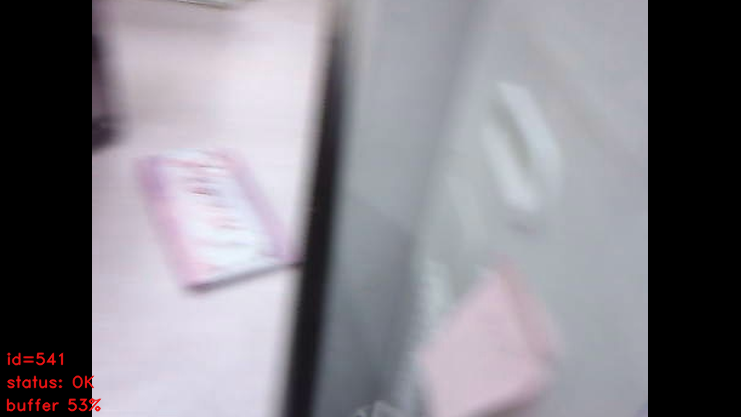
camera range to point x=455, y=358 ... 272 mm
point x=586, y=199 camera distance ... 191 mm
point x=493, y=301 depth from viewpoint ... 265 mm
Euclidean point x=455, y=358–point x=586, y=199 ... 117 mm
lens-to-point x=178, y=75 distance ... 529 mm
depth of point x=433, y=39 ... 364 mm
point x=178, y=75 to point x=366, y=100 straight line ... 221 mm
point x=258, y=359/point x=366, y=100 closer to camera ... Point x=258, y=359
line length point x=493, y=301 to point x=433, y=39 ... 187 mm
